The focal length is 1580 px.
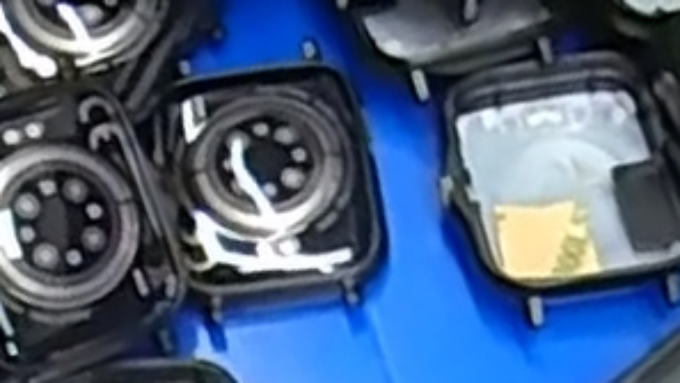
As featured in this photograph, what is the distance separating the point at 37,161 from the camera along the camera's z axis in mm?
241

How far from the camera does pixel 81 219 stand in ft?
0.792

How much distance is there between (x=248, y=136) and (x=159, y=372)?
42 millimetres

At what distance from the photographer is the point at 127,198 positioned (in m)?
0.246

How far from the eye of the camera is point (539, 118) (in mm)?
274

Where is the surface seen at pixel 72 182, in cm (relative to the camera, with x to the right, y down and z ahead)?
(-4.1, -0.1, 24.2)

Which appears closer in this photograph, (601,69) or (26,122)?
(26,122)

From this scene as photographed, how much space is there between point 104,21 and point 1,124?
0.032 metres

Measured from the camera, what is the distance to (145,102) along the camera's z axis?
10.42 inches

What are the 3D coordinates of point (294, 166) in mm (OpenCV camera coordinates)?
(-8, -4, 262)

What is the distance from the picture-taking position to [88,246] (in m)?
0.242

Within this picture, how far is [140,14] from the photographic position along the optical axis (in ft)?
0.877

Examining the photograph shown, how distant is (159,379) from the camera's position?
0.252 meters

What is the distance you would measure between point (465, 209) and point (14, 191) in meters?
0.073

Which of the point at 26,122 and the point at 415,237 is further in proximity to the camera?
the point at 415,237

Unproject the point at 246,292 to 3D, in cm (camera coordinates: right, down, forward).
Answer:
(-1.5, 1.7, 25.8)

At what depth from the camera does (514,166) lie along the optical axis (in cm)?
27.2

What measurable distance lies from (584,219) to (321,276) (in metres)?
0.046

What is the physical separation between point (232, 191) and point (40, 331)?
4.0cm
